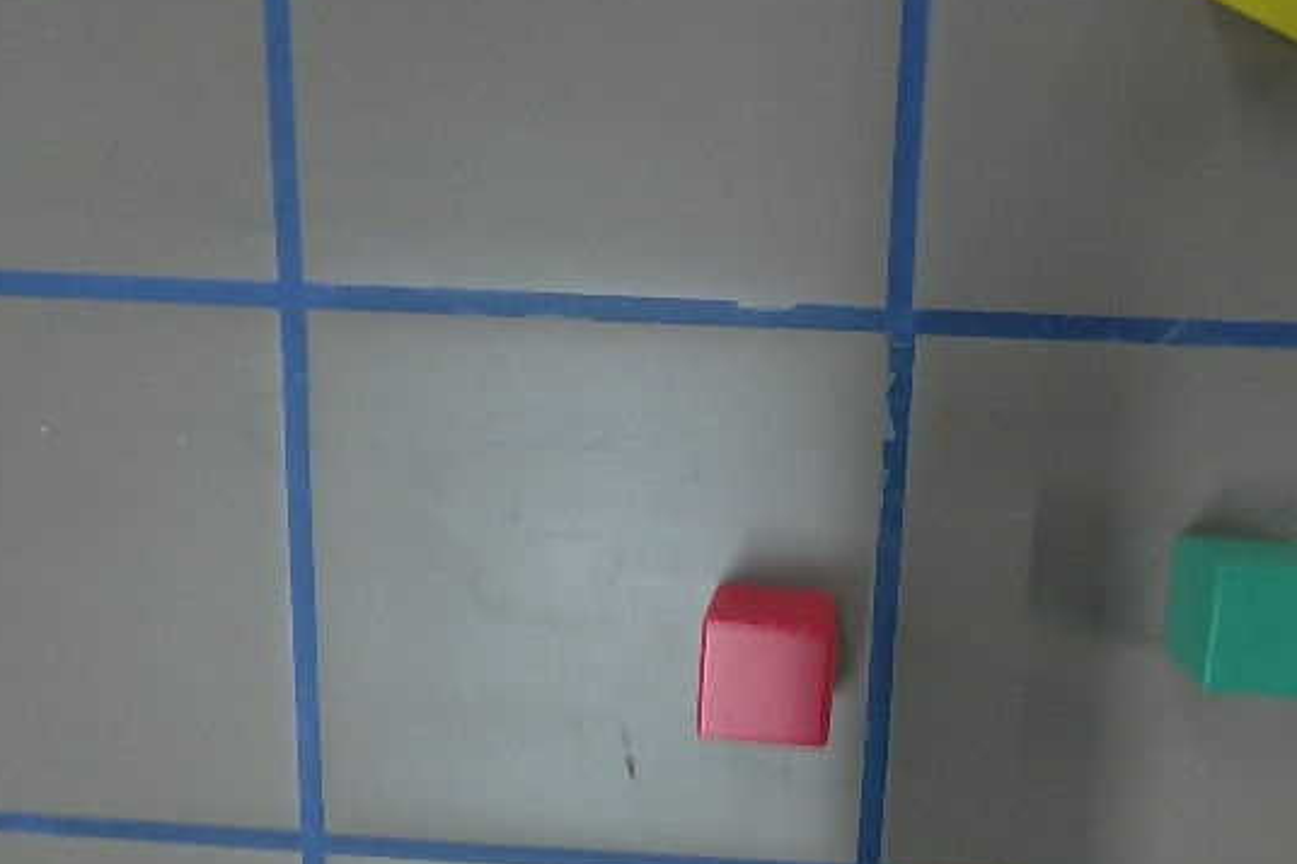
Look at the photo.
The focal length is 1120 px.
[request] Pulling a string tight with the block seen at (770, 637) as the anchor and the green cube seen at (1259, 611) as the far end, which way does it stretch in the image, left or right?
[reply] right
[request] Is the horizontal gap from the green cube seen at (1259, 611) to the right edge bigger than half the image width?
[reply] no
